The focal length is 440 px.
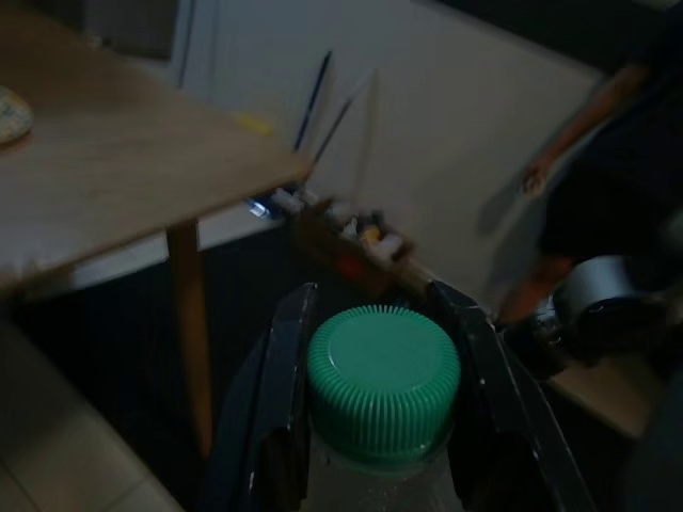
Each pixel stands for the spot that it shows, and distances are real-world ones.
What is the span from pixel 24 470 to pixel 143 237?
2.339 feet

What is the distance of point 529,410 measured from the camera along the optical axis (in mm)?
68

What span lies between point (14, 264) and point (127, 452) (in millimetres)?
703

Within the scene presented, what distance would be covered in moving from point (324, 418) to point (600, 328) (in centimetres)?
34.2

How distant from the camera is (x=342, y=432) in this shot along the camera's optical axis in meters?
0.071

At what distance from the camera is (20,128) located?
574 mm

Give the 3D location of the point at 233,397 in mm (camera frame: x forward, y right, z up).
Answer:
(74, -19, -25)

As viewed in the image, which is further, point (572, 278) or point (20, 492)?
point (20, 492)

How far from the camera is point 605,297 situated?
336 mm

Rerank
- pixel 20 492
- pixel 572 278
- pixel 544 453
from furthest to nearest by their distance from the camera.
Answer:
pixel 20 492 > pixel 572 278 > pixel 544 453

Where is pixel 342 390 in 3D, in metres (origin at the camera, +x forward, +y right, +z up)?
(0.072, -0.001, -0.023)

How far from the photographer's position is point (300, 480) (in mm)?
66

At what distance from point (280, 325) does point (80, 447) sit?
104.5 cm

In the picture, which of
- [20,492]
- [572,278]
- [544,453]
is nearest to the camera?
[544,453]

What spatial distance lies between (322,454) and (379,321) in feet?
0.084

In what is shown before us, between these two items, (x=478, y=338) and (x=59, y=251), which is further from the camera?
(x=59, y=251)

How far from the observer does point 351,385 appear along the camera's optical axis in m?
0.073

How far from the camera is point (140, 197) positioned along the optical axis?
1.708 feet

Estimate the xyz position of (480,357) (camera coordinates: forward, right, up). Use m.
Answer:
(0.077, 0.024, -0.019)

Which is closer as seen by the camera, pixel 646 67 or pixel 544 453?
pixel 544 453

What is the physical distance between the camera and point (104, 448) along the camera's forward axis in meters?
0.904

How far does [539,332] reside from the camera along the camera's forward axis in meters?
0.380
